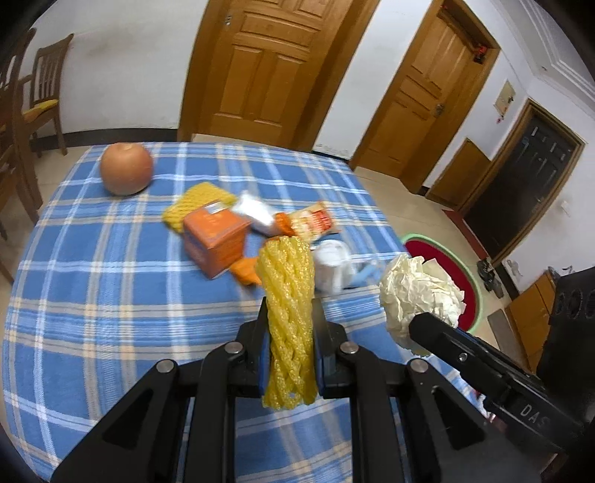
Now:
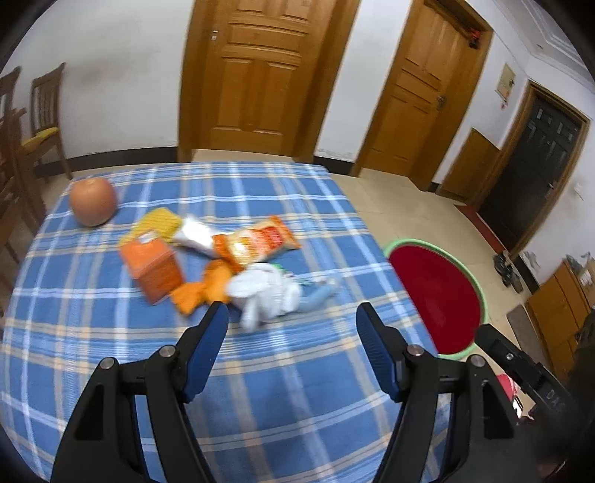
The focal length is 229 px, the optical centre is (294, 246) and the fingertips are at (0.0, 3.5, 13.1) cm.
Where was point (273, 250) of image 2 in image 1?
[324, 232]
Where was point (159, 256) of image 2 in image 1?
[236, 226]
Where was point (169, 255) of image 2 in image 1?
[246, 227]
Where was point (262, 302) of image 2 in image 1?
[345, 273]
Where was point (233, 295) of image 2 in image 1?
[327, 264]
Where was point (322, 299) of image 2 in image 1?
[365, 277]
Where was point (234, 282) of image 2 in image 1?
[324, 253]
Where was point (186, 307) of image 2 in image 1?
[256, 279]
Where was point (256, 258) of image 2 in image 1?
[313, 237]
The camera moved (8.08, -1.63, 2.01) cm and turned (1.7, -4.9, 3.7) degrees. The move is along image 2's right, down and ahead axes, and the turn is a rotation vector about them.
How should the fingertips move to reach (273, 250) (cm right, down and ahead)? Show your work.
In image 1: (324, 232)
Lens distortion: small
Corrected for the turn = (324, 232) rotated by (-1.7, 4.9, -3.7) degrees = (343, 236)
Disparity in x = 343 - 273 = 70 px
Pixels from centre = 343 - 294 = 49 px
Depth = (focal length × move right - pixels from centre × move ahead) / disparity = (229 × 8.08 - 49 × 2.01) / 70 = (1850.32 - 98.49) / 70 = 1751.83 / 70 = 25.0 cm
Right of the camera = (x - centre x) × depth / focal length = (273 - 294) × 25.0 / 229 = -2.3 cm
Down from the camera = (y - centre y) × depth / focal length = (250 - 246) × 25.0 / 229 = 0.4 cm
Offset = (right, down, depth) - fingertips = (-2.3, 0.4, 25.0) - (0.0, 3.5, 13.1) = (-2.3, -3.1, 11.9) cm
Between the fingers? no
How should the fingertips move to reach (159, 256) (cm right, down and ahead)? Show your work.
In image 1: (236, 226)
Lens distortion: too large to triangulate
Depth ≈ 17.1 cm
Right of the camera ≈ -11.5 cm
Down from the camera ≈ 0.8 cm
Offset = (right, down, depth) - fingertips = (-11.5, 0.8, 17.1) - (0.0, 3.5, 13.1) = (-11.5, -2.7, 4.0) cm
Between the fingers? no
